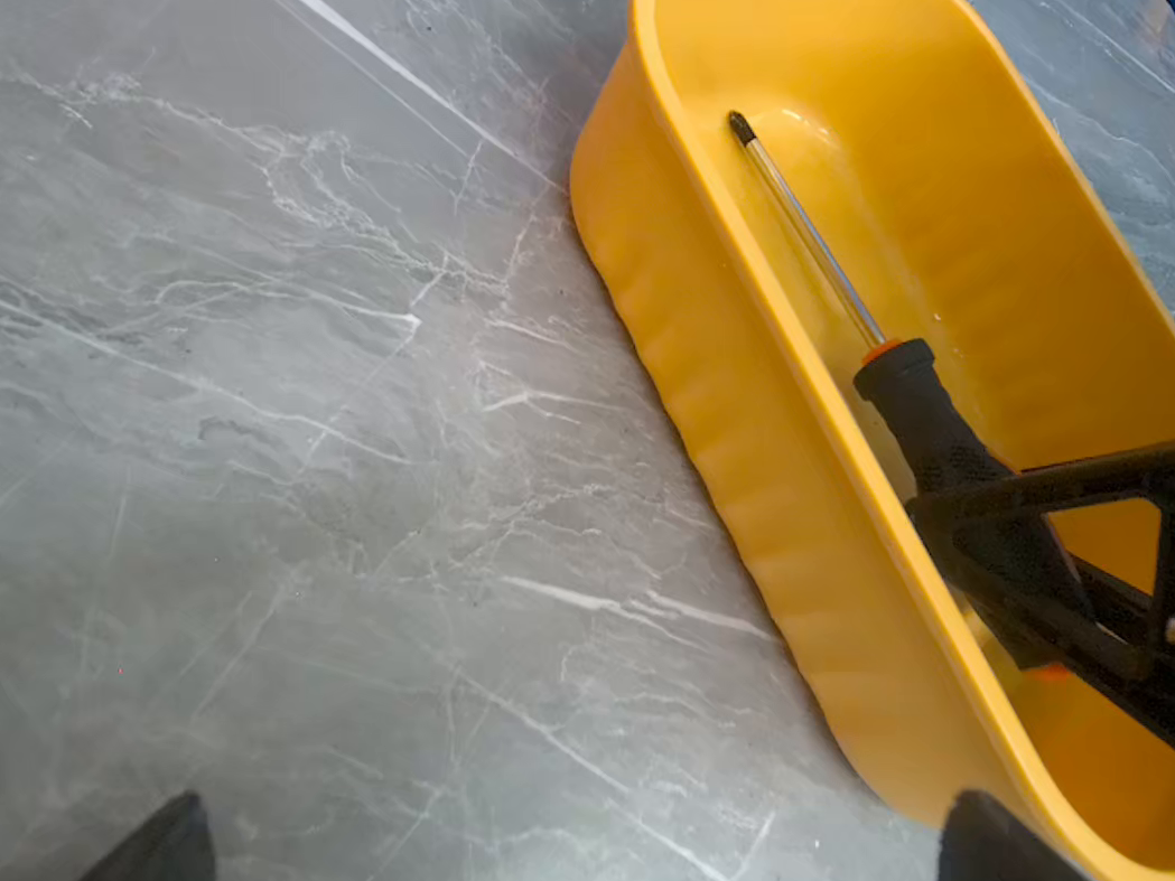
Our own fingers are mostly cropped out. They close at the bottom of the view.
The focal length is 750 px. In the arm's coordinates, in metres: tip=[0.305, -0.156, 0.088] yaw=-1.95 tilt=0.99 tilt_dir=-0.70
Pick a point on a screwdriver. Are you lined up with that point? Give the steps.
Screwdriver: pixel (915, 408)
Going straight down, the gripper lands at: (421, 827)
Offset right in the picture ≈ 0.139 m
Offset up in the picture ≈ 0.106 m
Picture right, in the arm's axes = (cos(yaw), sin(yaw)) = (cos(-1.95), sin(-1.95)) = (-0.370, -0.929)
Picture up, in the arm's axes = (-sin(yaw), cos(yaw)) = (0.929, -0.370)
Move = offset right · picture right + offset up · picture up = 0.139 · (-0.370, -0.929) + 0.106 · (0.929, -0.370) = (0.047, -0.168) m
New position = tip + move = (0.305, -0.156) + (0.047, -0.168) = (0.352, -0.324) m
Length of the move = √(0.047² + (-0.168)²) = 0.174 m
Lined up (within 0.02 m)? 0.174 ≥ 0.02, so no
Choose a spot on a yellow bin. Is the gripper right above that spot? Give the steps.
Yellow bin: pixel (697, 355)
Going straight down, the gripper lands at: (421, 827)
Offset right in the picture ≈ 0.053 m
Offset up in the picture ≈ 0.100 m
Picture right, in the arm's axes = (cos(yaw), sin(yaw)) = (cos(-1.95), sin(-1.95)) = (-0.370, -0.929)
Picture up, in the arm's axes = (-sin(yaw), cos(yaw)) = (0.929, -0.370)
Move = offset right · picture right + offset up · picture up = 0.053 · (-0.370, -0.929) + 0.100 · (0.929, -0.370) = (0.073, -0.086) m
New position = tip + move = (0.305, -0.156) + (0.073, -0.086) = (0.378, -0.242) m
Length of the move = √(0.073² + (-0.086)²) = 0.113 m
Lined up (within 0.02 m)? 0.113 ≥ 0.02, so no
